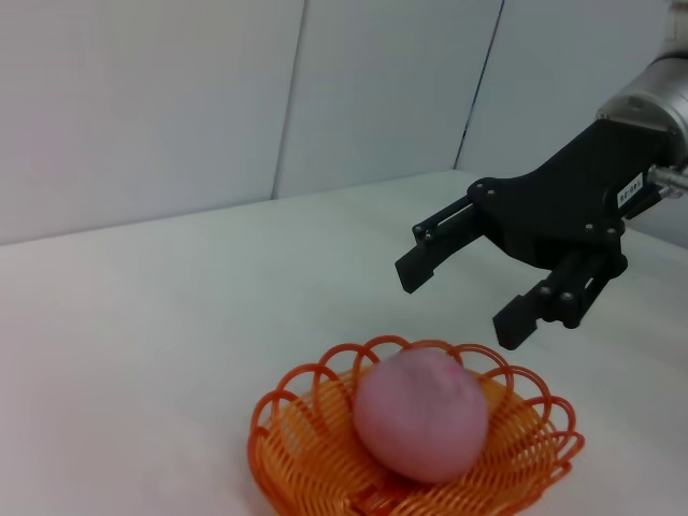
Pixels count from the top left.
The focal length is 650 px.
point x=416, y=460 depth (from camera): 29 cm
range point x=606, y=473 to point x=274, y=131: 41 cm
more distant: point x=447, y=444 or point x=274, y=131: point x=274, y=131
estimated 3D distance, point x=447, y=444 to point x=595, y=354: 24 cm
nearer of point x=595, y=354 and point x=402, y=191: point x=595, y=354
